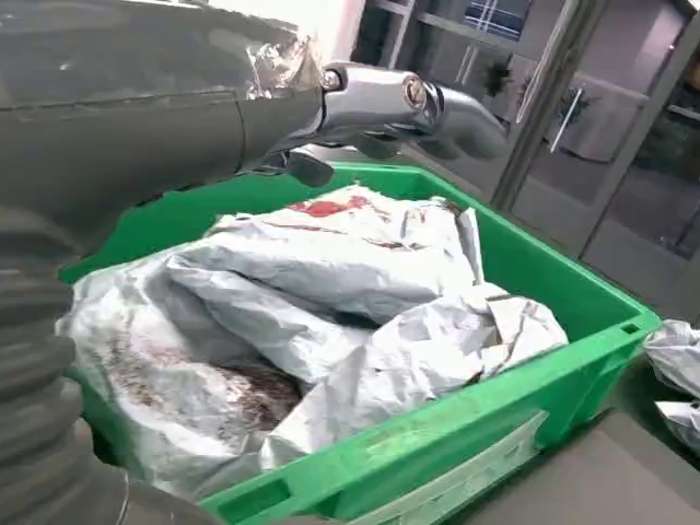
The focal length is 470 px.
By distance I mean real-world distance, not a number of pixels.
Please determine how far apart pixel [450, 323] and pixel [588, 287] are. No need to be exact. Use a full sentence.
In the real scene, pixel [450, 323] and pixel [588, 287] are separated by 18 cm, point to point.

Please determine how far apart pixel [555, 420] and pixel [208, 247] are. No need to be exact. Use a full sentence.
In the real scene, pixel [555, 420] and pixel [208, 247] are separated by 24 cm, point to point.

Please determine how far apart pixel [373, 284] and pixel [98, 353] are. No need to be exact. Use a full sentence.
In the real scene, pixel [373, 284] and pixel [98, 353] are separated by 14 cm, point to point.

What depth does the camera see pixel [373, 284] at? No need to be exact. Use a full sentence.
The range from the camera to pixel [373, 284] is 26 cm.

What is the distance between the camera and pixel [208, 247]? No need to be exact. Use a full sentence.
Pixel [208, 247] is at a depth of 27 cm.

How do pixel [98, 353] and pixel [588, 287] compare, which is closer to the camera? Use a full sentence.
The nearer to the camera, of pixel [98, 353] and pixel [588, 287], is pixel [98, 353].

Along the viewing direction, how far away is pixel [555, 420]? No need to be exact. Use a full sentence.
Pixel [555, 420] lies at roughly 28 cm from the camera.

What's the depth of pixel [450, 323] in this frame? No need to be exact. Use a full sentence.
The camera's distance to pixel [450, 323] comes out to 22 cm.

